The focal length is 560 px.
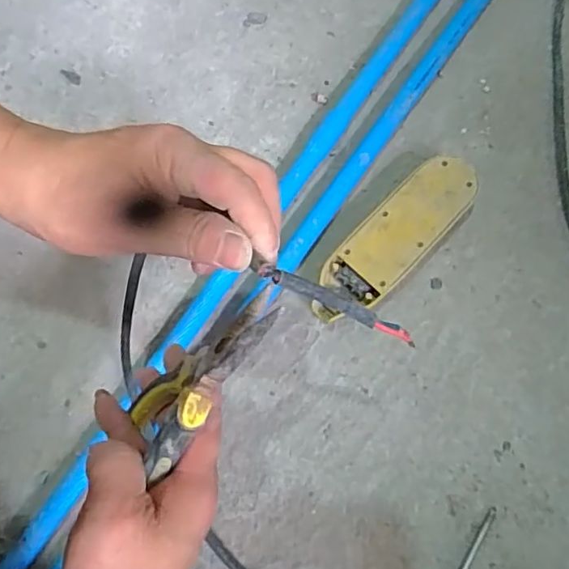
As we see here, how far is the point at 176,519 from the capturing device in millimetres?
251

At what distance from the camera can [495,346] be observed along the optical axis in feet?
1.643

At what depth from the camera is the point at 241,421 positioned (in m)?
0.495

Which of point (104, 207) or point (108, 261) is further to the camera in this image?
point (108, 261)

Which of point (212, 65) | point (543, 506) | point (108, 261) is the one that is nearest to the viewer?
point (543, 506)

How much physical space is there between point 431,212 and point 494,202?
0.082 meters

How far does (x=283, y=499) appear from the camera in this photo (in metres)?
0.481

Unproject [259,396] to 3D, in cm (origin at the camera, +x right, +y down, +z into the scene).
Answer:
(-2.3, 10.0, 50.0)

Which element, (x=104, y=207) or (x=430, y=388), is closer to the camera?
(x=104, y=207)

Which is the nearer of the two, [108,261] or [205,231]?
[205,231]

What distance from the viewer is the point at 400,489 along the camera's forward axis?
18.66 inches

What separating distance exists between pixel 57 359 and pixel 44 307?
5.1 centimetres

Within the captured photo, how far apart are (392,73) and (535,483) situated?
0.408m

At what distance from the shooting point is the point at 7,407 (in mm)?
502

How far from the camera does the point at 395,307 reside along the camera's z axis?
514mm

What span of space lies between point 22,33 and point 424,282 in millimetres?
501

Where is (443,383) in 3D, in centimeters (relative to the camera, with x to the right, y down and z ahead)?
(14.0, 8.7, 49.4)

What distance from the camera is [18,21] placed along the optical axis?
0.598 metres

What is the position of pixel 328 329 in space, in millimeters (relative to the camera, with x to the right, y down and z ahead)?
(40, 41, 511)

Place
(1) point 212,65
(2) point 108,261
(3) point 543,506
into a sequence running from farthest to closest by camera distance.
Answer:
(1) point 212,65
(2) point 108,261
(3) point 543,506

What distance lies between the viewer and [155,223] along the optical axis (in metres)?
0.248

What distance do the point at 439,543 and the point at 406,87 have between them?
0.419 m

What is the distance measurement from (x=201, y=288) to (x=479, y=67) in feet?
1.197
